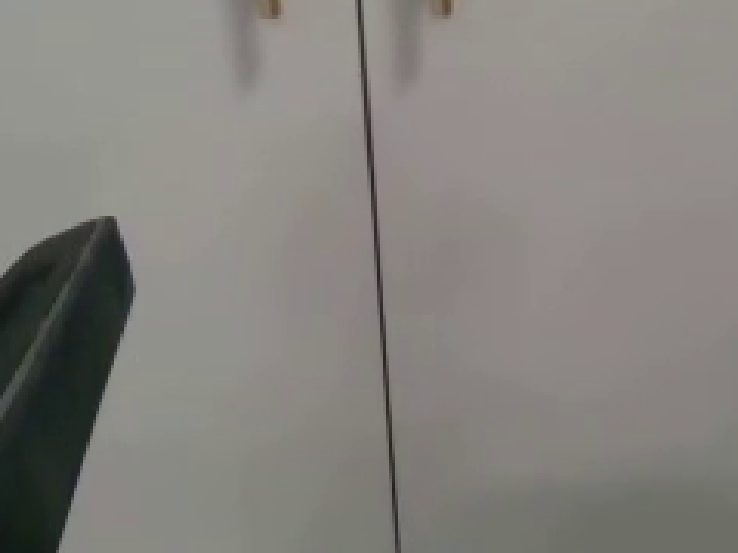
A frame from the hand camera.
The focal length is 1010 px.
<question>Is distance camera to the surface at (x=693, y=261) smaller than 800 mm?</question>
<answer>yes</answer>
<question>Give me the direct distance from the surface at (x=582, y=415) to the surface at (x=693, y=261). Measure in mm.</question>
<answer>131 mm</answer>
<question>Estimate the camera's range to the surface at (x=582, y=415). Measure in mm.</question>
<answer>641 mm</answer>
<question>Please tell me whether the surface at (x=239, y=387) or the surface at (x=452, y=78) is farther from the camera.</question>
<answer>the surface at (x=239, y=387)</answer>
